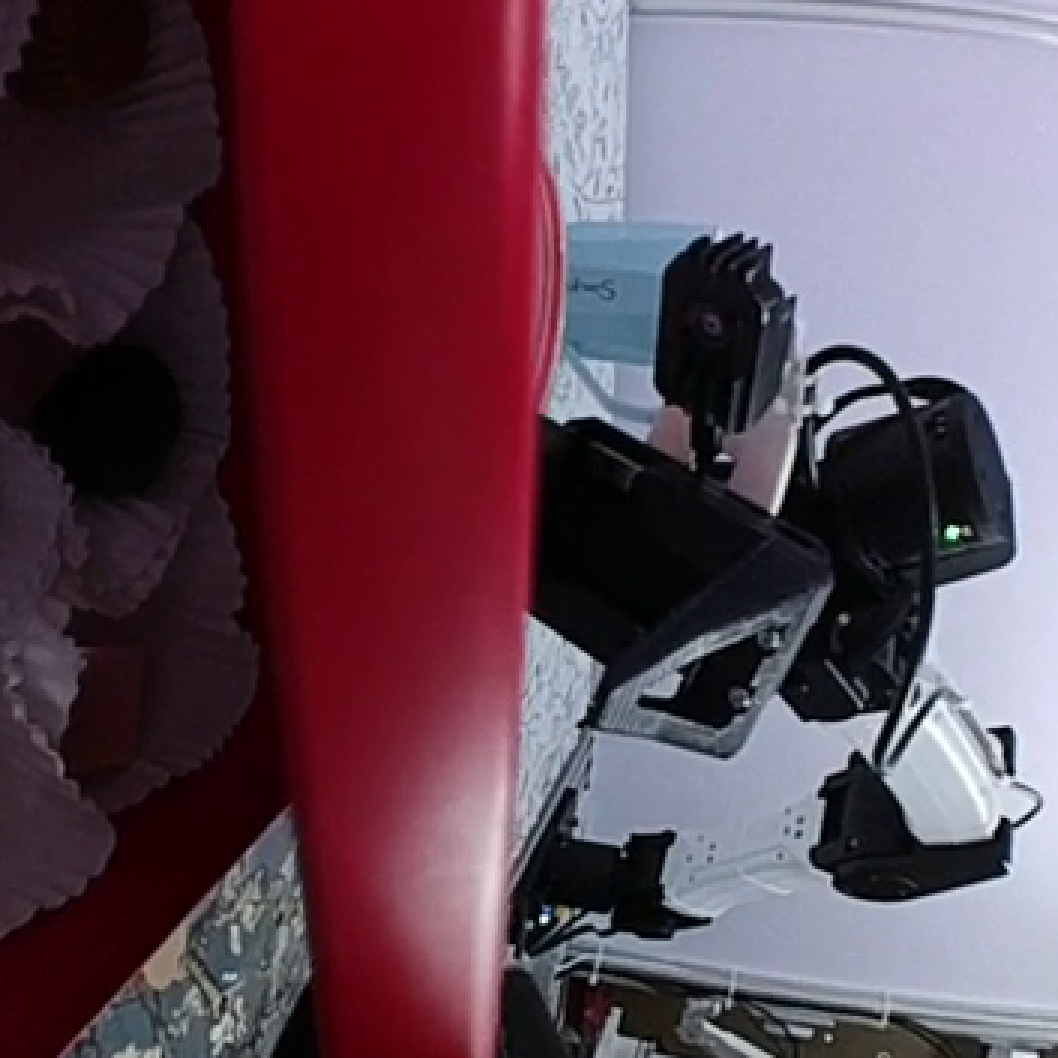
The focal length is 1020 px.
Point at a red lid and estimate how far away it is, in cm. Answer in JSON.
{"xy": [379, 391], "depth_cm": 4.2}
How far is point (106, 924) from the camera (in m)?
0.182
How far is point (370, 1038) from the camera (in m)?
0.057
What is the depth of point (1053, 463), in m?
0.838
